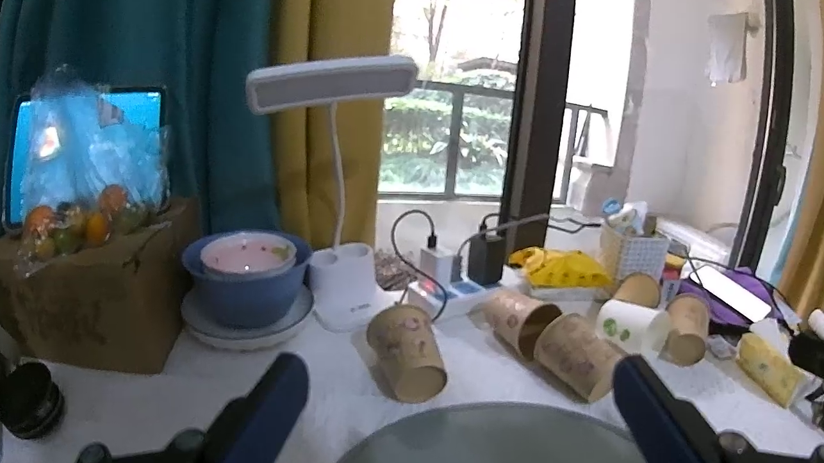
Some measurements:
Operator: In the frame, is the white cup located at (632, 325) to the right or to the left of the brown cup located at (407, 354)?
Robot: Right
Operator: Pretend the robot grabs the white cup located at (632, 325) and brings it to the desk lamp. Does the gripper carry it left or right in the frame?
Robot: Left
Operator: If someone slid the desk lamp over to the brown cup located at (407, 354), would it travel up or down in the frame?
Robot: Down
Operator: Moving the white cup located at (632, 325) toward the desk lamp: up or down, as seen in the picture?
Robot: Up
